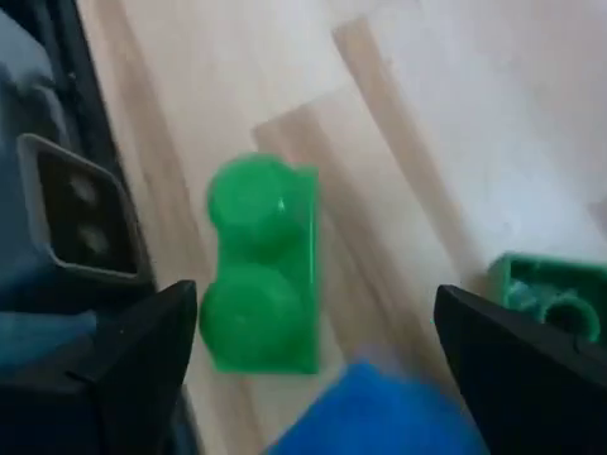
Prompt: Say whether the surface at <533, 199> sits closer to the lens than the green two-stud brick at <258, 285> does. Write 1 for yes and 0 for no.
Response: 0

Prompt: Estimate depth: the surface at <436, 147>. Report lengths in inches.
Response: 5.7 inches

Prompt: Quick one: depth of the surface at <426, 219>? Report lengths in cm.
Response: 13.8 centimeters

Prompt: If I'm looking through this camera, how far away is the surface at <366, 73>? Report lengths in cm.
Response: 15.5 centimeters

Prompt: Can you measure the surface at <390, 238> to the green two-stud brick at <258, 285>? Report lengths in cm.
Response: 5.1 centimeters

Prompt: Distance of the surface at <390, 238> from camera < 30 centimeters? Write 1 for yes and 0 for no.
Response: 1

